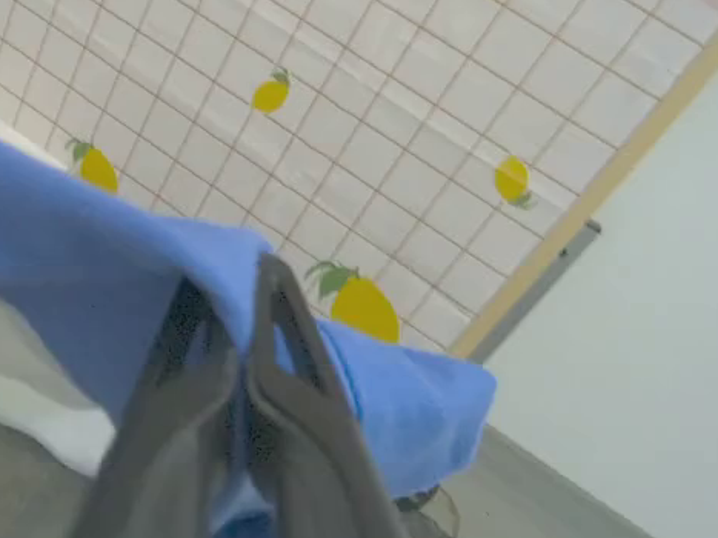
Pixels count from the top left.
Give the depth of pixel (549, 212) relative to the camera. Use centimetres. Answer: 72 cm
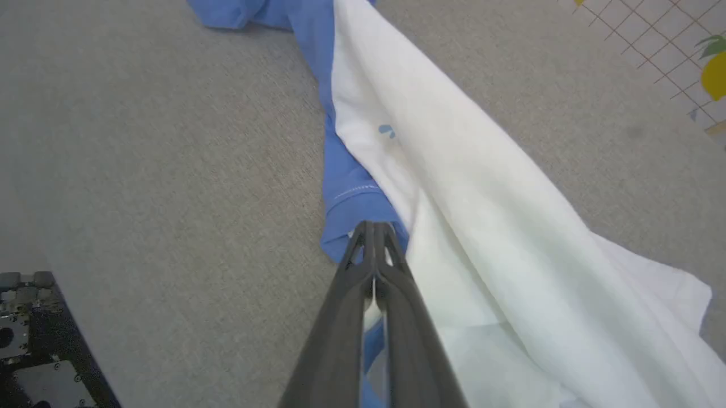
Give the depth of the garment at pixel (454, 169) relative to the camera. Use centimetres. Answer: 12 cm
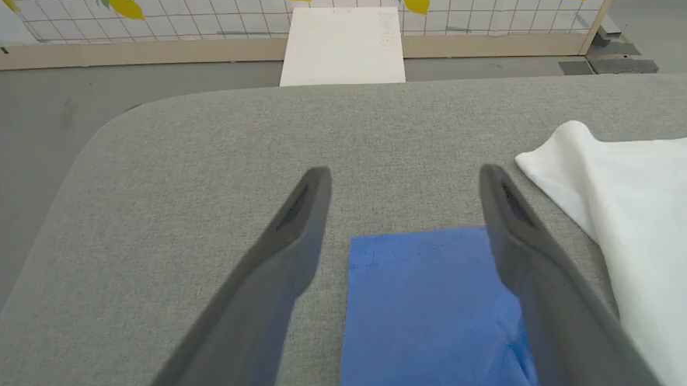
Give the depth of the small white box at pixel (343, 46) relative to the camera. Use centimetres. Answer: 70 cm
